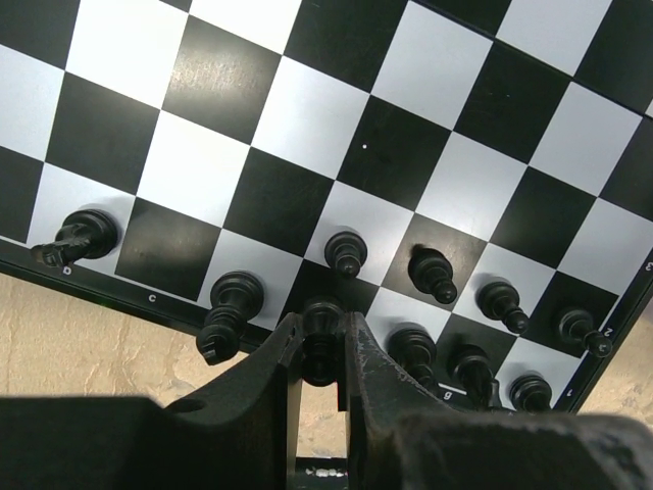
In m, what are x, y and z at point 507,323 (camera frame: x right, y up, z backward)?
(0.067, -0.029, -0.157)

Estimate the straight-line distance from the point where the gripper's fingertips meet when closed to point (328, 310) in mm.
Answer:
13

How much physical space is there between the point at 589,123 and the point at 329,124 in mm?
93

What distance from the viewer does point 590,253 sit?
166 mm

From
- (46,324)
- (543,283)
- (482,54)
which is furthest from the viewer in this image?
(46,324)

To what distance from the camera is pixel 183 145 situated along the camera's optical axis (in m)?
0.153

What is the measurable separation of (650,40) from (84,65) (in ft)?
0.624

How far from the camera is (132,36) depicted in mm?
143

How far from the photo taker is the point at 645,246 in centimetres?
16.6

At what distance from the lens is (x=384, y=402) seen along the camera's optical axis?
7.5cm

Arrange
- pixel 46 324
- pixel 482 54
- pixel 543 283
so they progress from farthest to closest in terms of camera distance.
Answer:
pixel 46 324, pixel 543 283, pixel 482 54

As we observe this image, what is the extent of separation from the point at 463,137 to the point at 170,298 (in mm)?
123

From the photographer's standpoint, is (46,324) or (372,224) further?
(46,324)

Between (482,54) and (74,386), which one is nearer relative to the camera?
(482,54)

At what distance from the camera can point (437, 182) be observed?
0.516 ft

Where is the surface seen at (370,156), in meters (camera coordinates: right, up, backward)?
(0.016, 0.031, -0.154)

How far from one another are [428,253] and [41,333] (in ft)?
0.541

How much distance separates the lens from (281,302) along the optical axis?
170 mm

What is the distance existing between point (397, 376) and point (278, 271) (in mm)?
84

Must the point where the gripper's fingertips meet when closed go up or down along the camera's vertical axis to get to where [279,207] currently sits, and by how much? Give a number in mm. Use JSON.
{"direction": "up", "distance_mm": 40}

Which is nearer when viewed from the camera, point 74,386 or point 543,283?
point 543,283

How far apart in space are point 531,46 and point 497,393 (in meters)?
0.131

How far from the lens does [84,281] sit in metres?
0.167

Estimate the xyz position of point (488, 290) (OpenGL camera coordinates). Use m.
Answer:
(0.063, -0.018, -0.167)

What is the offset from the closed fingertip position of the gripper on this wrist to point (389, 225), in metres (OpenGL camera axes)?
(0.022, 0.034, -0.013)

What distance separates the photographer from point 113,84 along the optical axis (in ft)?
0.483

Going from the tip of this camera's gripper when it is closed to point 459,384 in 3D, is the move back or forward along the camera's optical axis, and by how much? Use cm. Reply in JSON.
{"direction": "forward", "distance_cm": 3.2}
